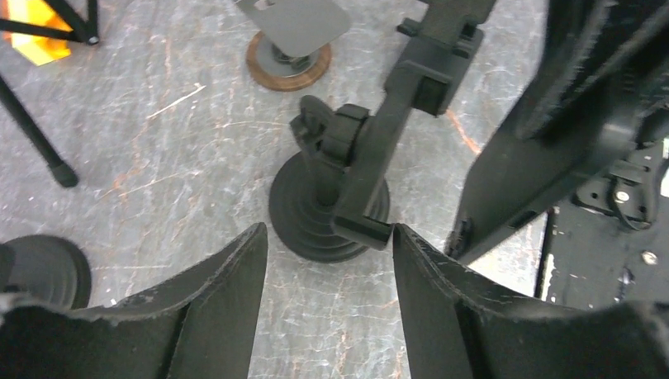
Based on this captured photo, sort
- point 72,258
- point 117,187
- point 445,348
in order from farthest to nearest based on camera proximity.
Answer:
point 117,187 > point 72,258 > point 445,348

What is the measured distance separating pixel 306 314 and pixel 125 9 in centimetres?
42.4

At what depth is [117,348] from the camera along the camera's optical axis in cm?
4.9

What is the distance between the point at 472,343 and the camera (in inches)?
2.55

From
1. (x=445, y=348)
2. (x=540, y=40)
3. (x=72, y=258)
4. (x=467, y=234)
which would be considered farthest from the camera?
(x=540, y=40)

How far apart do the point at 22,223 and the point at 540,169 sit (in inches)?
17.54

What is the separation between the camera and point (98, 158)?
370 millimetres

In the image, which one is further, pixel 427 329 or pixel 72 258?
pixel 72 258

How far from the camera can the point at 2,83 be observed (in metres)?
0.290

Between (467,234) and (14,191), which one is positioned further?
(14,191)

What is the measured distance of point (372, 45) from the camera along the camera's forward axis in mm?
396

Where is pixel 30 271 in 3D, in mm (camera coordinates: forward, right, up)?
(315, -269, -72)

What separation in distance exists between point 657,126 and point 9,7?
26.48 inches

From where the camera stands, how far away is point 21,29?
0.325 metres

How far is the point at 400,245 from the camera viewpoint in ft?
0.424

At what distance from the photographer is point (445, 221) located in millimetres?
327

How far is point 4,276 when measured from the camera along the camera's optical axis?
0.242m

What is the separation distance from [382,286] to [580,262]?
0.172 metres

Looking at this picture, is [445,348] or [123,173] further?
[123,173]

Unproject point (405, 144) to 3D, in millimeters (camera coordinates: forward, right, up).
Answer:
(354, 71, 44)

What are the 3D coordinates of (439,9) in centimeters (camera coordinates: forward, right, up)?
(31.0, 9.2, 15.7)

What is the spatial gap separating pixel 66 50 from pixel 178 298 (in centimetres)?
48.1

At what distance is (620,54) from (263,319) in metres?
0.297
